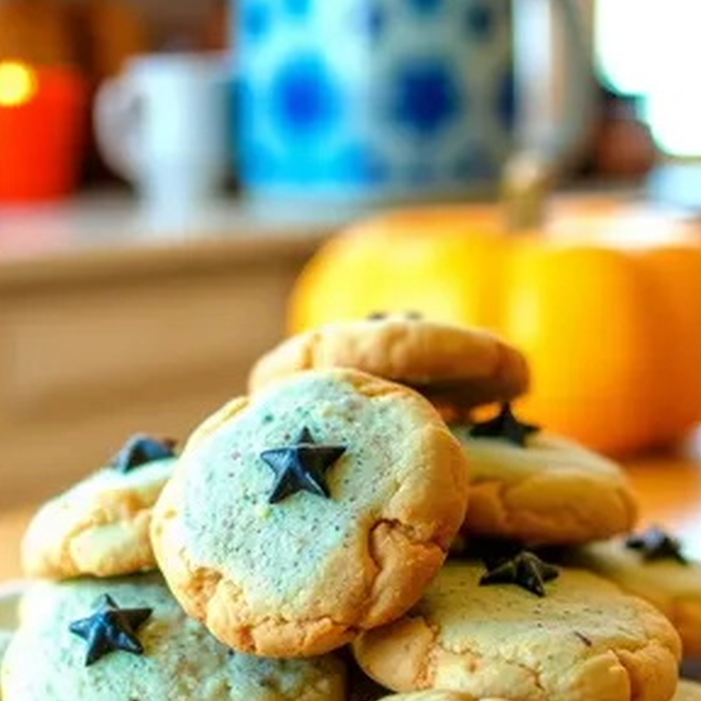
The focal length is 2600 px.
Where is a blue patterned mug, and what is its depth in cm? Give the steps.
Pixel: (388, 42)
Opposite edges: (234, 25), (590, 66)
Size in the image = √((590 - 234)² + (66 - 25)²) = 358 px
Real size ≈ 21.3 cm
Distance from the camera = focal length · real size / size in the image = 2600 · 21.3 / 358 = 154.7 cm
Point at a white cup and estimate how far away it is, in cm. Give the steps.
Pixel: (169, 125)
Opposite edges: (161, 54), (176, 205)
Size in the image = √((176 - 161)² + (205 - 54)²) = 152 px
Real size ≈ 9.5 cm
Distance from the camera = focal length · real size / size in the image = 2600 · 9.5 / 152 = 162.5 cm
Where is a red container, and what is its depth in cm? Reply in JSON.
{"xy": [18, 130], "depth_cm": 163.3}
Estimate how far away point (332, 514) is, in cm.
78.8
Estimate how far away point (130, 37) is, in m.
1.77
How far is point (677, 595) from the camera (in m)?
0.87
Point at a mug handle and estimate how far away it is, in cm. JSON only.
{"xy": [570, 54], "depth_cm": 147.1}
